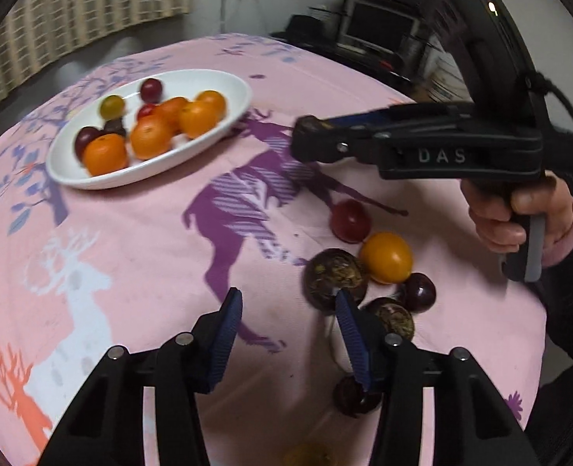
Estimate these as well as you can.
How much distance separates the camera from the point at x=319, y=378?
12.0cm.

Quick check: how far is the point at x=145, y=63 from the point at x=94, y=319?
57.1cm.

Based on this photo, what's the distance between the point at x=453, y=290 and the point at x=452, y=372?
14.0cm.

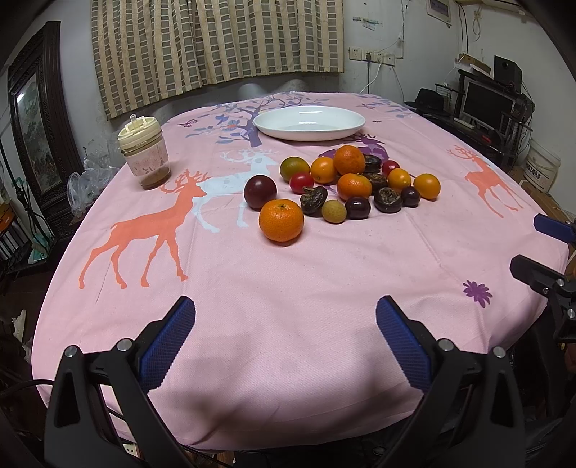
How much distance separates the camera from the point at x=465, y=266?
17.2cm.

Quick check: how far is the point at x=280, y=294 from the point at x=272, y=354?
5.7cm.

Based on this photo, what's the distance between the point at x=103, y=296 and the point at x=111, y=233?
11.5cm.

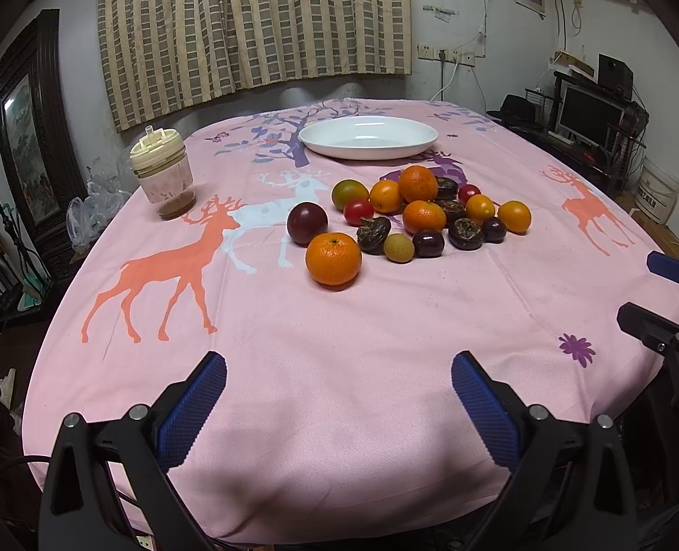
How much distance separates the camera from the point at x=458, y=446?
11.5cm.

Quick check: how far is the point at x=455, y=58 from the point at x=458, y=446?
160.8cm.

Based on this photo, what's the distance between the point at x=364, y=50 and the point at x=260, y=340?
119.1cm.

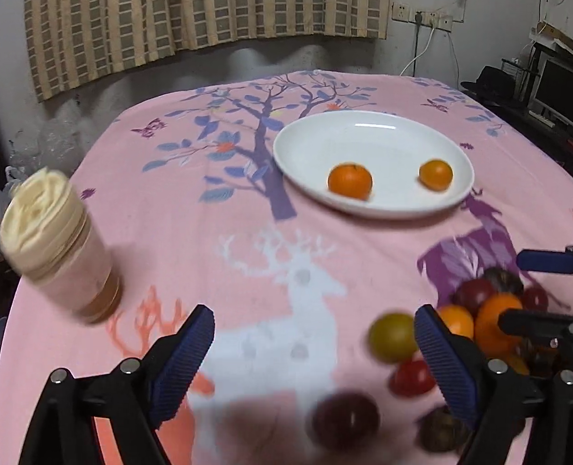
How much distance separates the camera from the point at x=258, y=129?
43.1cm.

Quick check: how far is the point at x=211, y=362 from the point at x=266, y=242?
12.2cm.

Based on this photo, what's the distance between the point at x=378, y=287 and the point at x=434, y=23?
134.8cm.

